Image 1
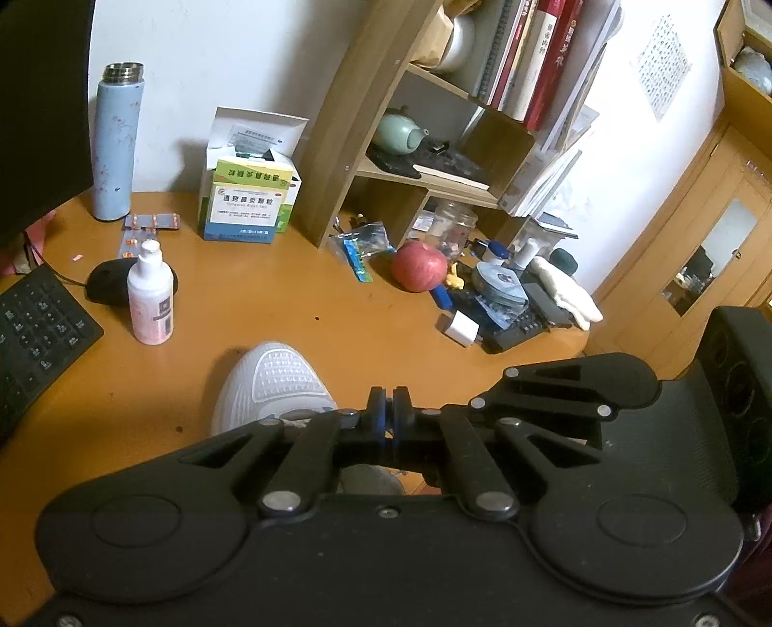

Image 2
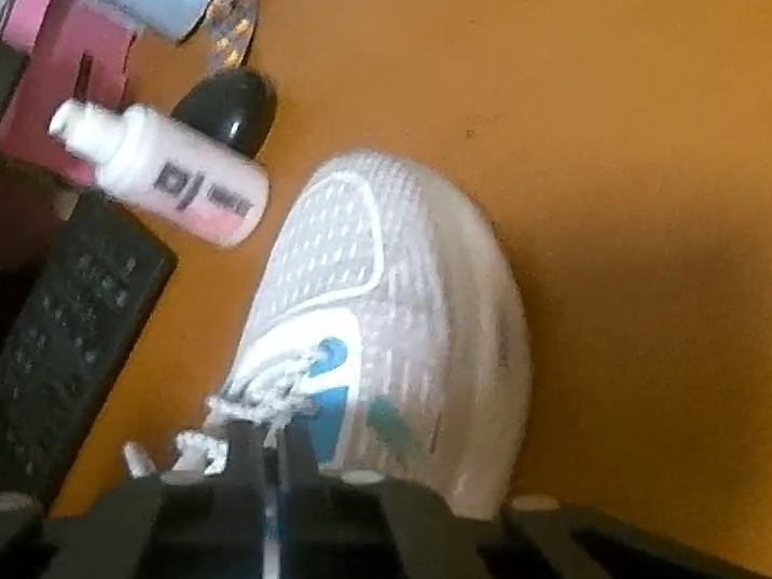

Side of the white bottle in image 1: left.
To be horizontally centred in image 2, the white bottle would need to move right.
